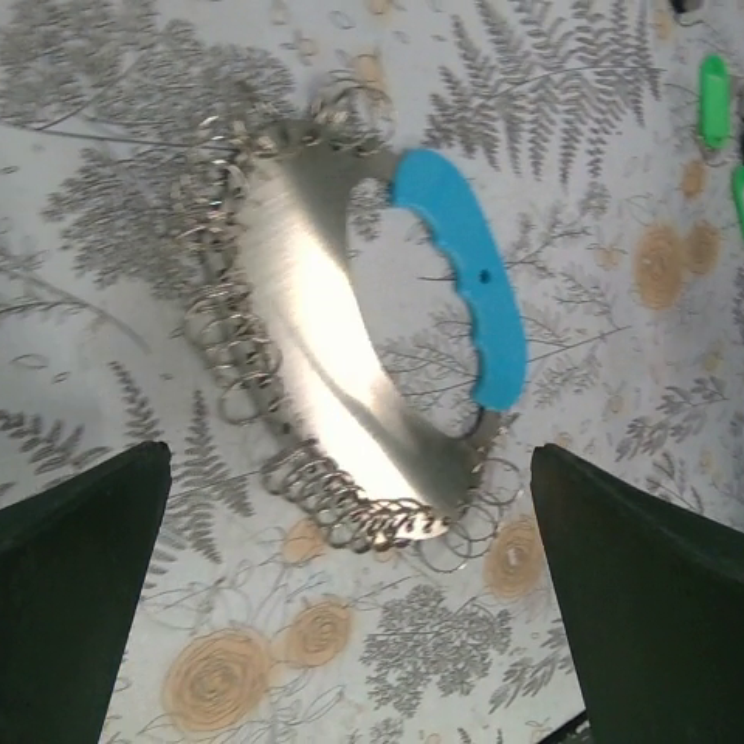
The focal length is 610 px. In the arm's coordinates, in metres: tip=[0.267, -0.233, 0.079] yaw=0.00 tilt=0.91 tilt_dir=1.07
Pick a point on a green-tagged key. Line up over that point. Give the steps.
Green-tagged key: at (715, 78)
Spot straight below the gripper: (244, 415)
Error right in the image ~ 0.268 m
Error up in the image ~ 0.162 m
Image right, in the arm's axes = (cos(yaw), sin(yaw)) = (cos(0.00), sin(0.00)) = (1.000, 0.000)
Image up, in the arm's axes = (-sin(yaw), cos(yaw)) = (0.000, 1.000)
Move = error right * image right + error up * image up = 0.268 * (1.000, 0.000) + 0.162 * (0.000, 1.000) = (0.268, 0.162) m
Target = tip + move = (0.267, -0.233) + (0.268, 0.162) = (0.535, -0.071) m
Distance to move = sqrt(0.268**2 + 0.162**2) = 0.313 m
Already lined up (within 0.02 m)? 0.313 >= 0.02, so no
